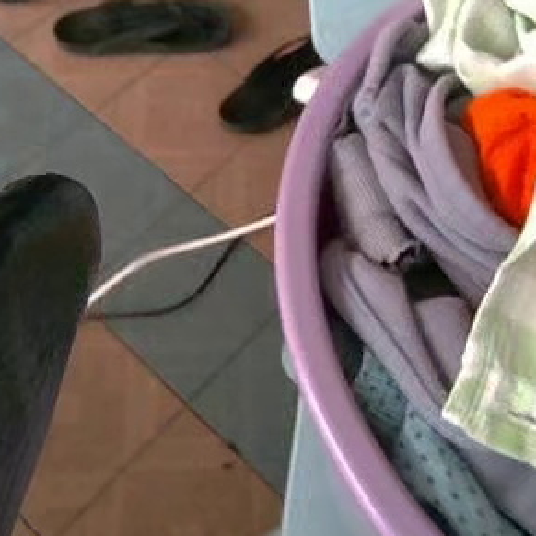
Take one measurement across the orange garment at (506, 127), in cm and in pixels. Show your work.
Actual size ≈ 4.0 cm
Edge pixels: (486, 195), (519, 88)
Size in the image = √((519 - 486)² + (195 - 88)²) = 112 px
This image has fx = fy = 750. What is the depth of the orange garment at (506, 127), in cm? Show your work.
Depth = focal length × actual size / size in the image = 750 × 4.0 / 112 = 26.8 cm
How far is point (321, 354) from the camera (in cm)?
24.9
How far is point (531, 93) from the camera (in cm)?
25.7
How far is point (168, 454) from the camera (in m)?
0.817
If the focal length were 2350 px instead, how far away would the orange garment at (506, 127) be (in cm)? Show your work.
Depth = focal length × actual size / size in the image = 2350 × 4.0 / 112 = 83.9 cm
